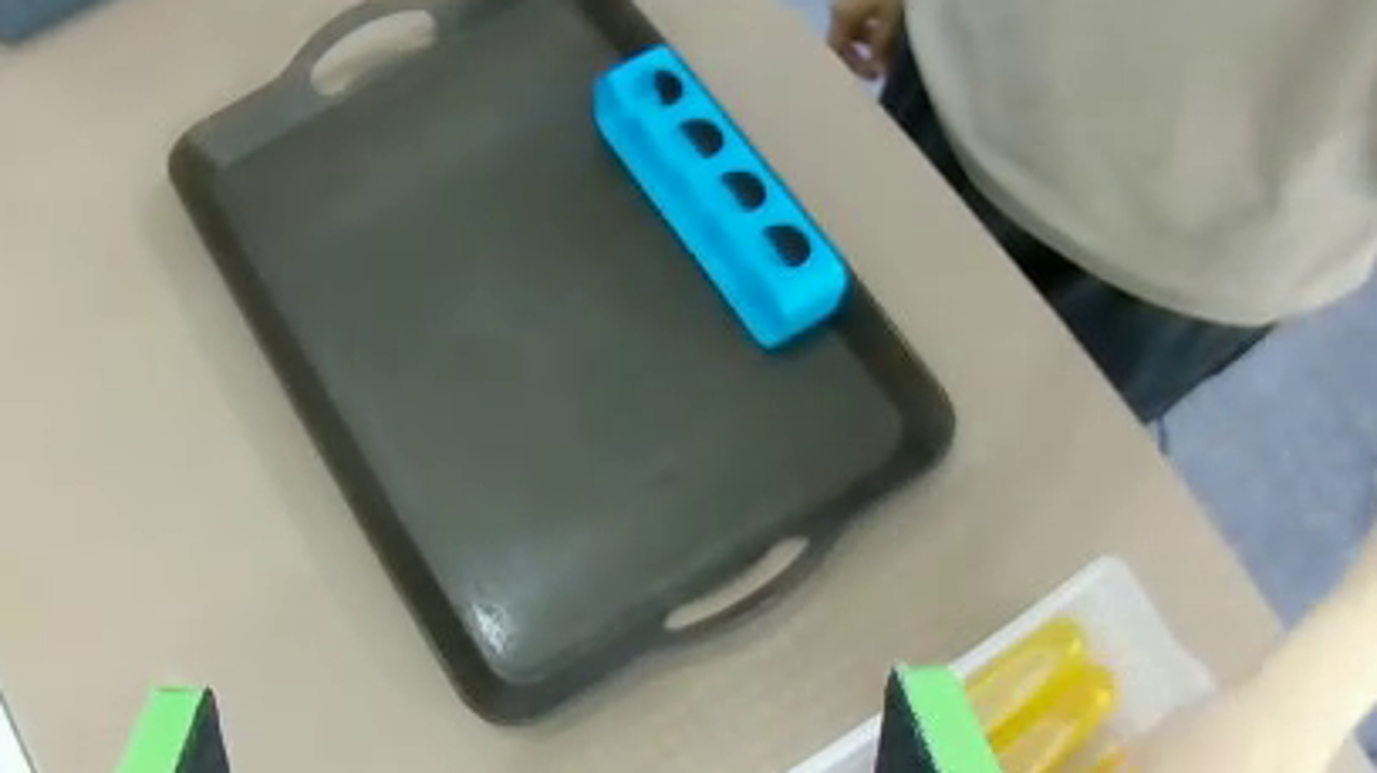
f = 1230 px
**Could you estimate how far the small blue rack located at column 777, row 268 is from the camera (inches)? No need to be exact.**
23 inches.

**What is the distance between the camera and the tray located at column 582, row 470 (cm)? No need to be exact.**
62 centimeters.

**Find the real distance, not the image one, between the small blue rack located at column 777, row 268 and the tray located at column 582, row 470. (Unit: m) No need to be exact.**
0.14 meters.

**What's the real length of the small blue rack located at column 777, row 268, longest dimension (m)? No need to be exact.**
0.18 meters.

